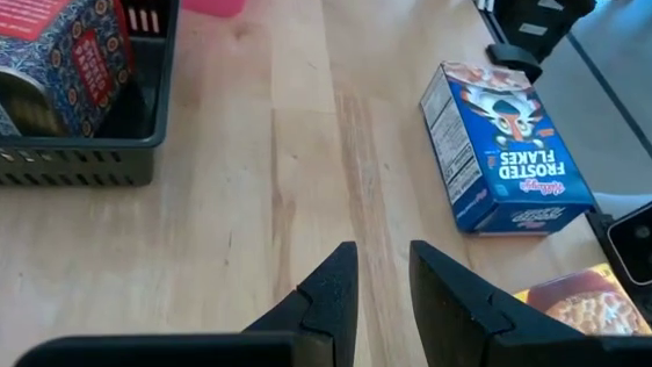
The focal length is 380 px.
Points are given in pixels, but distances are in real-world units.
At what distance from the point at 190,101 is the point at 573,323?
0.250 meters

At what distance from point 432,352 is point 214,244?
0.465 feet

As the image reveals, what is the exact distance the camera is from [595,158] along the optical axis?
163.3 centimetres

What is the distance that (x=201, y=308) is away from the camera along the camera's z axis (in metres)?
0.180

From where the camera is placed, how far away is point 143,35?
10.59 inches

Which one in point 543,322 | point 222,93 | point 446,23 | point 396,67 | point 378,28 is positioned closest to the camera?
point 543,322

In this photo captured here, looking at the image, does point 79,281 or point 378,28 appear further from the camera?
point 378,28

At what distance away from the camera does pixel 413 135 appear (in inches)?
10.92

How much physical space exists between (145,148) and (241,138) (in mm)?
83

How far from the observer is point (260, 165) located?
23.4 centimetres

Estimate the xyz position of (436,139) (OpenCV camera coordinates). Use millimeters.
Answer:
(80, -31, 266)

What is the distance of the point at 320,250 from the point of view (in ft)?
0.687

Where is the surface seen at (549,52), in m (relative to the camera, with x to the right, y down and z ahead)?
(0.361, -0.211, 0.585)

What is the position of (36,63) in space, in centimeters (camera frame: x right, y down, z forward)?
(-11.9, -4.9, 16.0)

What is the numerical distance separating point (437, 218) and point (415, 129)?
0.252 feet

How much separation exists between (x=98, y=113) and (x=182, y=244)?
0.295 feet

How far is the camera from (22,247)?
179mm

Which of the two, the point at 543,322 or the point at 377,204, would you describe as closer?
the point at 543,322

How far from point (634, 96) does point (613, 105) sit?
0.233 m

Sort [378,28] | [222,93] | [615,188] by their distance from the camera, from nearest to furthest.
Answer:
[222,93] → [378,28] → [615,188]

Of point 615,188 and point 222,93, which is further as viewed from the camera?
point 615,188

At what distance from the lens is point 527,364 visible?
0.151 ft

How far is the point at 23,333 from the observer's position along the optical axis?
16.0 cm
